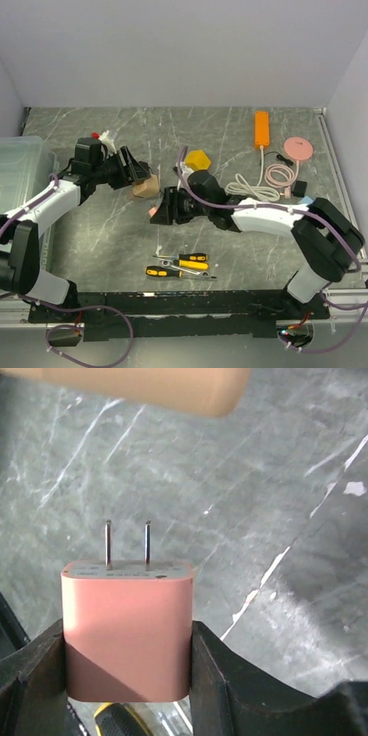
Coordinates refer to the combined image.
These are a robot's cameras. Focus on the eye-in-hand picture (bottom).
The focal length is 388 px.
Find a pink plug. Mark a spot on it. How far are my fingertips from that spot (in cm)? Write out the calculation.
Where the fingertips would meet: pixel (132, 628), depth ≈ 14.9 cm
Pink plug: pixel (128, 630), depth ≈ 12.0 cm
Ahead = object depth - fingertip depth = 12.0 - 14.9 = -2.9 cm
Right of the fingertips ≈ 0.0 cm
Down from the fingertips ≈ -0.3 cm
Total distance = √(ahead² + right² + down²) = √((-2.9)² + 0.0² + (-0.3)²) = 2.9 cm
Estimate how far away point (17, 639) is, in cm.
37.7
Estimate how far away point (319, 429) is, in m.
0.17
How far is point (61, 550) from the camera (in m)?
0.32
